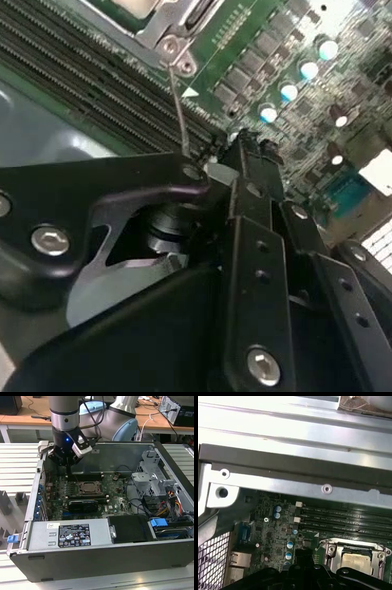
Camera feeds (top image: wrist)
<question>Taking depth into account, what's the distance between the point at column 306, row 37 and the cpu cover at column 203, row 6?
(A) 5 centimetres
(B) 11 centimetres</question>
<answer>(A)</answer>
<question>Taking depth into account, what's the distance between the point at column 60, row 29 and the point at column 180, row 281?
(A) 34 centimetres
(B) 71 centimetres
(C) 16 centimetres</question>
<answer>(C)</answer>
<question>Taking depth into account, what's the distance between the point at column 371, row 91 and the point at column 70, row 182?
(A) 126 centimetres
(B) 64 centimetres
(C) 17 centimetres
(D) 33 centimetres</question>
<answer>(C)</answer>
